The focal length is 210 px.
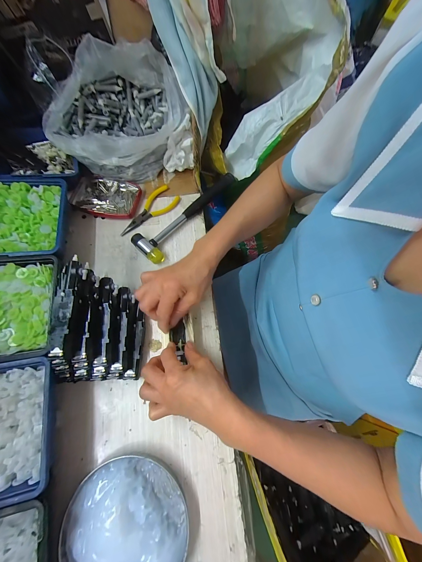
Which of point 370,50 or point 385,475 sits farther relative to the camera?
point 370,50

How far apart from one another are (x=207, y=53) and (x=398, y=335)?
0.469 m

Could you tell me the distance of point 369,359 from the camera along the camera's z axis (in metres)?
0.189

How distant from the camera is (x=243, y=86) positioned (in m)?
0.614

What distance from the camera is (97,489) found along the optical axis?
0.260 metres

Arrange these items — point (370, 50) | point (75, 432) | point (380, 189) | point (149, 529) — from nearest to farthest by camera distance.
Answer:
point (380, 189) → point (149, 529) → point (75, 432) → point (370, 50)

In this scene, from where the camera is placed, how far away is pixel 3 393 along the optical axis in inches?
10.18

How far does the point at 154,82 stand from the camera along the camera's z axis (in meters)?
0.405

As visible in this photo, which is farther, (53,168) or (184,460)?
(53,168)

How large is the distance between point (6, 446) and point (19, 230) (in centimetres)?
29.6

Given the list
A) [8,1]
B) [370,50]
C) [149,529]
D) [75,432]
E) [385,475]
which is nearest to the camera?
[385,475]

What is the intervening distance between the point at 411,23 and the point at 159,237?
1.114ft

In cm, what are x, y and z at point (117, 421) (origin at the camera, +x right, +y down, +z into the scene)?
(-13.1, 19.7, 30.0)

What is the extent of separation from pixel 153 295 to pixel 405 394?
0.256 metres

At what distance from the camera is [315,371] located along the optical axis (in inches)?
12.35

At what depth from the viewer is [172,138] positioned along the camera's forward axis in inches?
15.52

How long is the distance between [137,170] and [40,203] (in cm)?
17.1

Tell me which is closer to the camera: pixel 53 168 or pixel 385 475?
pixel 385 475

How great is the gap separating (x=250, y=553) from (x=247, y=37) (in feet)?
3.119

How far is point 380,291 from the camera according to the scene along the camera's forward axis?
0.604ft

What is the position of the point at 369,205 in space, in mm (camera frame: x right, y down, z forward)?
(132, -63, 179)

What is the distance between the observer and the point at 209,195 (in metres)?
0.418

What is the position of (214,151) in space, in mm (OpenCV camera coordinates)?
(8, -270, 444)
